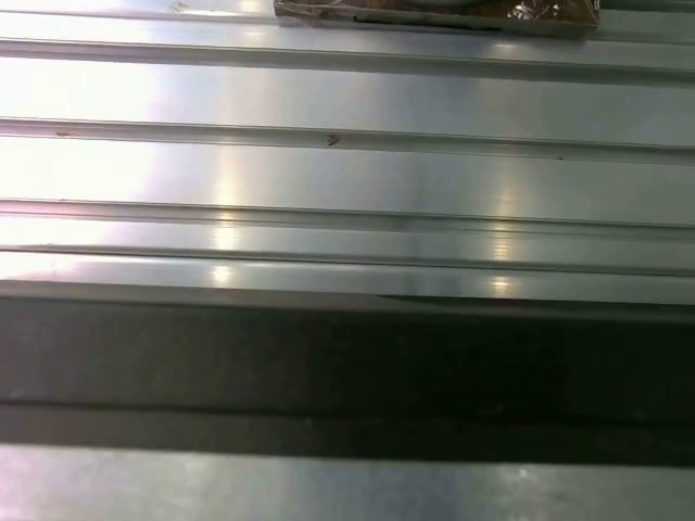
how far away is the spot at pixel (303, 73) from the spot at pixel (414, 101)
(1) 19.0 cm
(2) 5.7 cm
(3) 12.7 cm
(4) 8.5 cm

2

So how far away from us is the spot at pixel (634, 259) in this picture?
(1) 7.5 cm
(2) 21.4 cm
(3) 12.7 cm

2

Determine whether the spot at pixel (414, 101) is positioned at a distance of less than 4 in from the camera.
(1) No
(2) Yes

1

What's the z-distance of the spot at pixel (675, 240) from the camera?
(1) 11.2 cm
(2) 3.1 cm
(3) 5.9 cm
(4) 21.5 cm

4

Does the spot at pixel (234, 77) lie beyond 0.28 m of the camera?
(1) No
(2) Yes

1

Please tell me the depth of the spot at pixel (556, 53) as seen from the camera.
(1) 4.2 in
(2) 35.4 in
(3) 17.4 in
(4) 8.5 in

4

